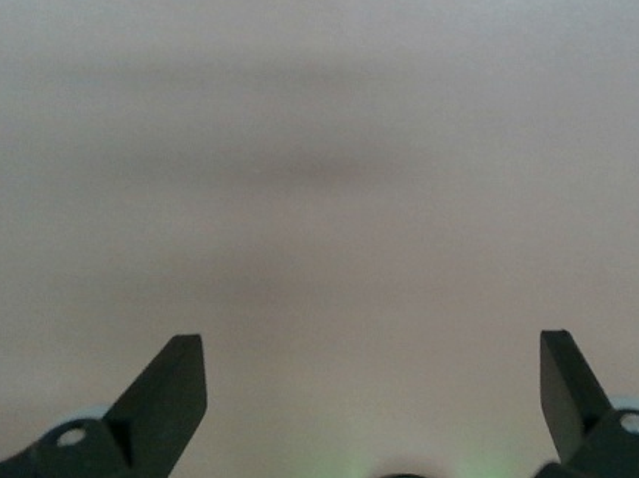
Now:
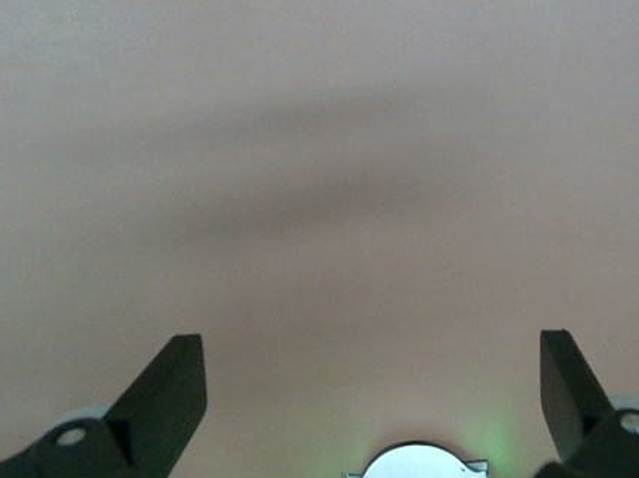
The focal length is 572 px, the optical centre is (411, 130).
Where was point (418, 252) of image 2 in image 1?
[449, 292]
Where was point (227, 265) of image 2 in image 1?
[255, 274]
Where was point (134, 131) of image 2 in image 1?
[187, 126]
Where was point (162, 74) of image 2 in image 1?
[227, 74]
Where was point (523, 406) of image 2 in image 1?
[520, 456]
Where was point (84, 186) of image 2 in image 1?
[124, 172]
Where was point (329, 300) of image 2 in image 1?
[350, 325]
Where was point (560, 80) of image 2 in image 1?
[620, 149]
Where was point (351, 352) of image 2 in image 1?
[362, 378]
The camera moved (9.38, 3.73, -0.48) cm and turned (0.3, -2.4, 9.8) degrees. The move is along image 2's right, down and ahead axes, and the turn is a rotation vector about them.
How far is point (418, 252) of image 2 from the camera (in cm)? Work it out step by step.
Same point in image 1: (449, 292)
Lens distortion: small
Without the rotation = (449, 292) rotated by (-0.3, 2.4, -9.8) degrees = (501, 285)
Shift in x = 501 - 418 = 83 px
Pixels from centre = 501 - 411 = 90 px
Depth = (focal length * move right - pixels from centre * move ahead) / shift = (572 * 9.38 - 90 * (-0.48)) / 83 = (5365.36 - (-43.2)) / 83 = 5408.56 / 83 = 65.2 cm
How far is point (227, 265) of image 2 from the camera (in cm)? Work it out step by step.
Same point in image 1: (255, 274)
Lens distortion: small
Without the rotation = (255, 274) rotated by (-0.3, 2.4, -9.8) degrees = (307, 298)
Shift in x = 307 - 227 = 80 px
Pixels from centre = 307 - 411 = -104 px
Depth = (focal length * move right - pixels from centre * move ahead) / shift = (572 * 9.38 - (-104) * (-0.48)) / 80 = (5365.36 - 49.92) / 80 = 5315.44 / 80 = 66.4 cm
